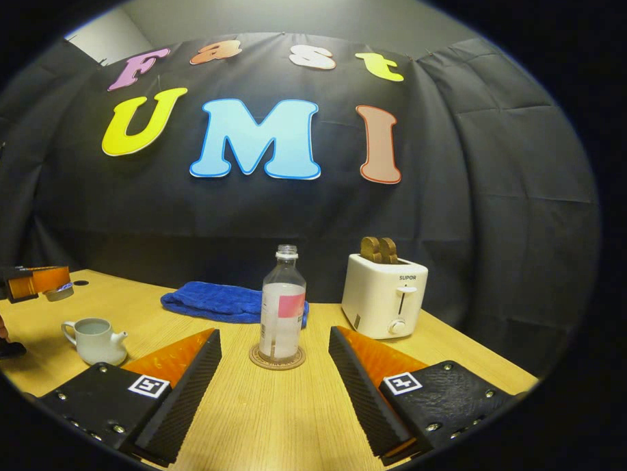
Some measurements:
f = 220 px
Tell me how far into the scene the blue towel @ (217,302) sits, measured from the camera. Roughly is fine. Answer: About 16 inches
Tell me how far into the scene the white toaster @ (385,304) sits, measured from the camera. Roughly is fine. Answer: About 14 inches
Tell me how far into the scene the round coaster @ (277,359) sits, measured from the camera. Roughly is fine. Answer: About 10 inches
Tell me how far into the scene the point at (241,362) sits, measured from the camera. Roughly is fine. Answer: About 10 inches
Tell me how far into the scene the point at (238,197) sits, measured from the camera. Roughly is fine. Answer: About 21 inches
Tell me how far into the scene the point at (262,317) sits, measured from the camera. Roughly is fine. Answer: About 11 inches
